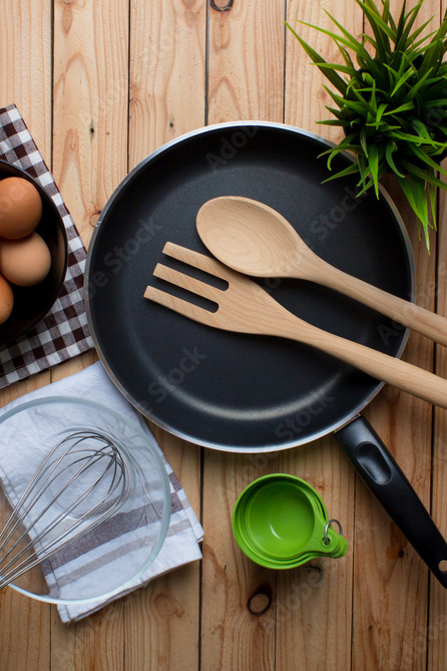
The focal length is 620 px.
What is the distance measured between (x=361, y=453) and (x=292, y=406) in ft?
0.28

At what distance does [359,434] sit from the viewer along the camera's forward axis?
0.65m

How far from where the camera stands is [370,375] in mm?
654

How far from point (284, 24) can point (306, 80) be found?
7 centimetres

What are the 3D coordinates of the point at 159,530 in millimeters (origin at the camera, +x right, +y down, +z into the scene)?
(-63, 189, 627)

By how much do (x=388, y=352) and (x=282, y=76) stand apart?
32 cm

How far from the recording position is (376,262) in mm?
666

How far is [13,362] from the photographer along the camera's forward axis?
65 centimetres

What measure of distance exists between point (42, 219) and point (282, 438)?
1.11ft

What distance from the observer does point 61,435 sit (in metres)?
0.64

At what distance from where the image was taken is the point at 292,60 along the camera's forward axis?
2.13 ft

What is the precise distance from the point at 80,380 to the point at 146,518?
153mm

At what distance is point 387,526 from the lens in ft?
2.30

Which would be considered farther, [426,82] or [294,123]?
[294,123]

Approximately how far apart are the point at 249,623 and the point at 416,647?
0.19m

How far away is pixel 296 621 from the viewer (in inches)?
27.6

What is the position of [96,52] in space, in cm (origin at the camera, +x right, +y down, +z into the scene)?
(-13, -30, 63)

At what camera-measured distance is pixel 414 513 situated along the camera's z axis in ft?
2.12

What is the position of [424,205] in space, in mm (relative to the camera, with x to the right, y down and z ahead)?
(192, -126, 596)
